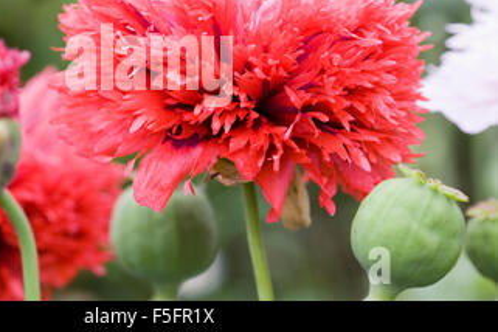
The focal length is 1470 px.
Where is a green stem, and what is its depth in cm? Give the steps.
Location: (256, 244)
Edges: (247, 183), (266, 300)
Apparent size = √((266 − 247)² + (300 − 183)²) = 119 px
Actual size ≈ 3.3 cm
Distance from the camera = focal length × actual size ÷ apparent size = 1470 × 3.3 ÷ 119 = 40.8 cm
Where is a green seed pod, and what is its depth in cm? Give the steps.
Location: (408, 233)
Edges: (371, 297), (436, 180)
Apparent size = √((436 − 371)² + (297 − 180)²) = 134 px
Actual size ≈ 3.5 cm
Distance from the camera = focal length × actual size ÷ apparent size = 1470 × 3.5 ÷ 134 = 38.4 cm
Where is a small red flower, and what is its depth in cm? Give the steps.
Location: (276, 75)
Edges: (69, 50), (419, 93)
Apparent size = √((419 − 69)² + (93 − 50)²) = 353 px
Actual size ≈ 9.3 cm
Distance from the camera = focal length × actual size ÷ apparent size = 1470 × 9.3 ÷ 353 = 38.7 cm
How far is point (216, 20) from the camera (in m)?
0.39
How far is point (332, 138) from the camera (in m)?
0.39
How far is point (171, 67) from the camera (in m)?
0.38
